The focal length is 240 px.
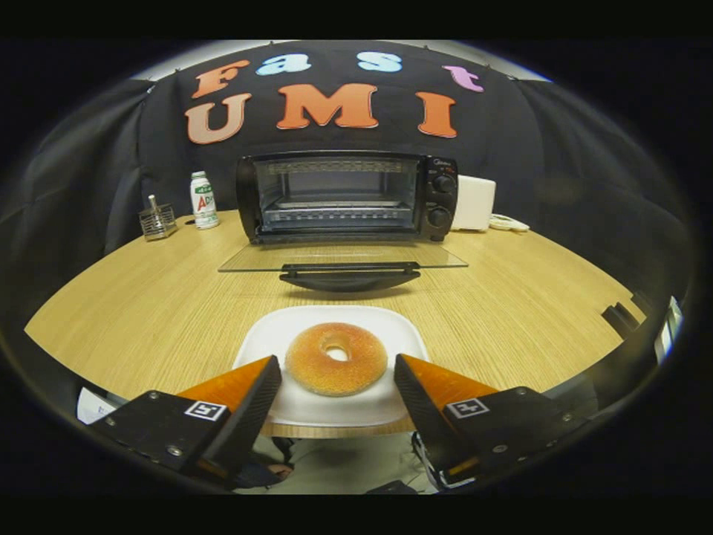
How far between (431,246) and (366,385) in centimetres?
34.0

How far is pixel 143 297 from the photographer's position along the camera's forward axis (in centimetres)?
25.9

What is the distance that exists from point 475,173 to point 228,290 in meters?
0.954

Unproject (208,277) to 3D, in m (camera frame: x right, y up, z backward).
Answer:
(-0.222, -0.015, -0.316)

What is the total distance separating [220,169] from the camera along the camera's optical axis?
771mm

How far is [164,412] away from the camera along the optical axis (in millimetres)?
51

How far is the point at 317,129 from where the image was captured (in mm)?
719

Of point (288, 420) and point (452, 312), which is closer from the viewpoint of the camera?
point (288, 420)

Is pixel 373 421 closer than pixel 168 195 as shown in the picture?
Yes

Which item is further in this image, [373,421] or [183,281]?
[183,281]

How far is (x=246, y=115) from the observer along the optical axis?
0.655m

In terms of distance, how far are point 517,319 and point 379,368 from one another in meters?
0.197

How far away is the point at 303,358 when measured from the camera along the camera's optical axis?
16.1cm

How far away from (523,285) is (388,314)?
243 millimetres

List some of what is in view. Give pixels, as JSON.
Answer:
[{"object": "doughnut", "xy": [336, 358]}, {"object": "toaster oven", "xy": [346, 197]}]

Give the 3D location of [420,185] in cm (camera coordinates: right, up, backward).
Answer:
(10.8, 15.8, -37.6)

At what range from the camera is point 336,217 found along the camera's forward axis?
433mm

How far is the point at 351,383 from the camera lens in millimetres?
146
